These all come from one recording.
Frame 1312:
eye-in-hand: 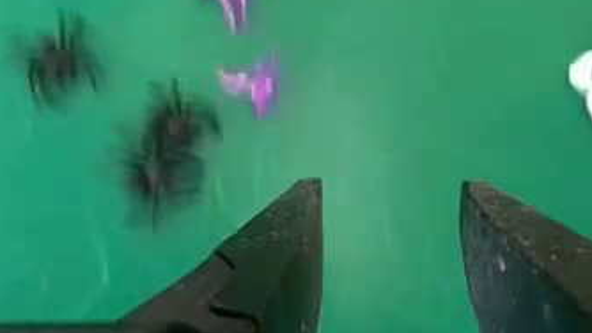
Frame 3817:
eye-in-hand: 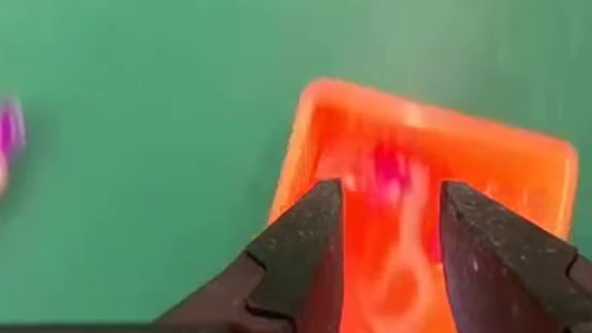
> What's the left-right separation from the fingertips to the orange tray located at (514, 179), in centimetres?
6.7 centimeters right
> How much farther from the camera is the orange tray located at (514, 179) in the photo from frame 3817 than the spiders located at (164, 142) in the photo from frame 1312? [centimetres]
6.1 centimeters
